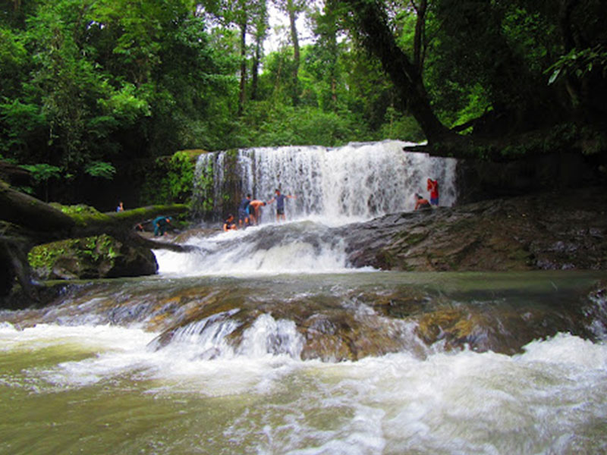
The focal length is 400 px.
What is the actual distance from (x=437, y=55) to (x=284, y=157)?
7.66 m

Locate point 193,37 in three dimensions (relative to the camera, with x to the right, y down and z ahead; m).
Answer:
(-5.64, -9.71, 20.26)

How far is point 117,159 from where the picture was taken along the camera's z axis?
68.4 feet

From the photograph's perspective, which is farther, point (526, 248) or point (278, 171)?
point (278, 171)

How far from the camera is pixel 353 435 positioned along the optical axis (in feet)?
6.94

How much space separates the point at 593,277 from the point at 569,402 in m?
4.17

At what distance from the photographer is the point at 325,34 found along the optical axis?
12.8 meters

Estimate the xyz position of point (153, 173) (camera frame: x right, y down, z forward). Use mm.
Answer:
(-7542, -2729, 19967)

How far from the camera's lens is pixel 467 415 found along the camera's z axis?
2.33m

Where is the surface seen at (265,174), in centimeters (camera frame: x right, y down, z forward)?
(-174, -243, 1804)

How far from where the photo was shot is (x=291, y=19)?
3185 centimetres

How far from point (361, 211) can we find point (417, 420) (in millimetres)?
14347

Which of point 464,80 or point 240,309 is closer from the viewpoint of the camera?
point 240,309

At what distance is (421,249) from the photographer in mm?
9216

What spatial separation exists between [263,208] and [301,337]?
14.3 meters

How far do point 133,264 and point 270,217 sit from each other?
849 centimetres

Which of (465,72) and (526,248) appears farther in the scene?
(465,72)

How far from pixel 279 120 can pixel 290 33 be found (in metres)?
10.0

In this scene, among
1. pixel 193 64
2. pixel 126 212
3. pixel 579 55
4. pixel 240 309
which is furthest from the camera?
pixel 193 64

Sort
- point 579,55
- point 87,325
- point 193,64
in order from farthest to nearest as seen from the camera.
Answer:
point 193,64, point 87,325, point 579,55

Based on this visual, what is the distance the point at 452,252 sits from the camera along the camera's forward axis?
28.8 feet

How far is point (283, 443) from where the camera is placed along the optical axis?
6.68ft

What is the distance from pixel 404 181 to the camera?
621 inches
